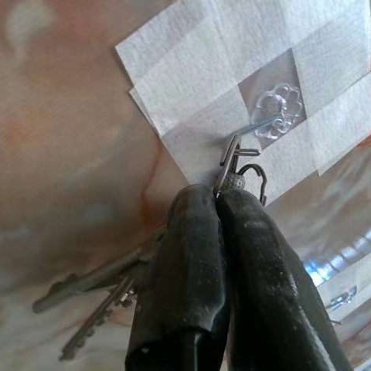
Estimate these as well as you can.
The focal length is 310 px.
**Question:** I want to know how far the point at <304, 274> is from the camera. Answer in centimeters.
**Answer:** approx. 6.4 cm

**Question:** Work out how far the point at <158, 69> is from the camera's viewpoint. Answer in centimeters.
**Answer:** approx. 9.5 cm

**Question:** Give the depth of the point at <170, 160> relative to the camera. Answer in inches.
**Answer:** approx. 4.5 in

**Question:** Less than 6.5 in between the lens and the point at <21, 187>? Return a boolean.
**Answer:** true

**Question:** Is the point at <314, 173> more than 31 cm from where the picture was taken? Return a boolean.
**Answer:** false

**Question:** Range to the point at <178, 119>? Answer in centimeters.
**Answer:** approx. 10.7 cm

